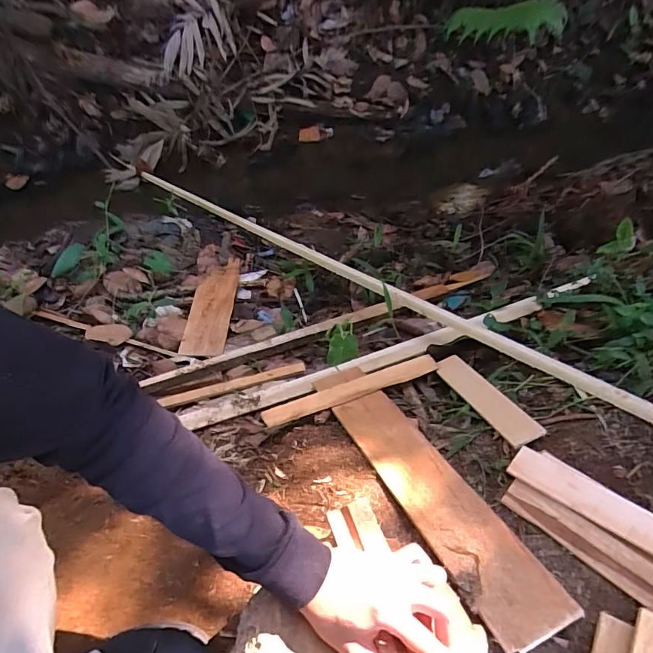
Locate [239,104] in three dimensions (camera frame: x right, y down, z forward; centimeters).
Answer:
(-36.0, -90.5, 187.6)

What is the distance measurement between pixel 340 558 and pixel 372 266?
3.130 ft

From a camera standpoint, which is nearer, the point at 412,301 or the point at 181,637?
the point at 181,637

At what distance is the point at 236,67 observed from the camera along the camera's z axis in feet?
6.359

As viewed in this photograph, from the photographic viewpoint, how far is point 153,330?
42.31 inches

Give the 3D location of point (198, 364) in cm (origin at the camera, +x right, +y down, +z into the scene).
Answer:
(-29.1, 8.9, 99.4)

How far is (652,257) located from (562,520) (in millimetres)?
573

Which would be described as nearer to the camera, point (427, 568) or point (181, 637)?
point (427, 568)

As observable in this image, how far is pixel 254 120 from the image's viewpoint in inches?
74.57

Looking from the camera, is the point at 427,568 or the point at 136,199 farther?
the point at 136,199

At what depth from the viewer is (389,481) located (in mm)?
660

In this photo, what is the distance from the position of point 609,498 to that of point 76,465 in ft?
2.071

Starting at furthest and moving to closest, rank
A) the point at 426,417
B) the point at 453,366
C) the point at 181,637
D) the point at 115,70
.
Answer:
the point at 115,70
the point at 453,366
the point at 426,417
the point at 181,637

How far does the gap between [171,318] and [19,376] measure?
866mm

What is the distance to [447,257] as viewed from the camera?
1.324 m

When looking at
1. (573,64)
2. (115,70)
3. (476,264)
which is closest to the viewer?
(476,264)

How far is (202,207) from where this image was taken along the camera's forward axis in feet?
4.884

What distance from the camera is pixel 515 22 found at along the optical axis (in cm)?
194.6

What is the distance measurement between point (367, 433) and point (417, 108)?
1.751 metres

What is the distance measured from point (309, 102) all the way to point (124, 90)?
0.751 m

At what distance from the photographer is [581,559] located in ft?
1.838

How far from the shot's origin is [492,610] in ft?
1.608

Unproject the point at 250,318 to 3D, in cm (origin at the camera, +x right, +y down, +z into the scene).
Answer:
(-19.6, -1.7, 113.5)
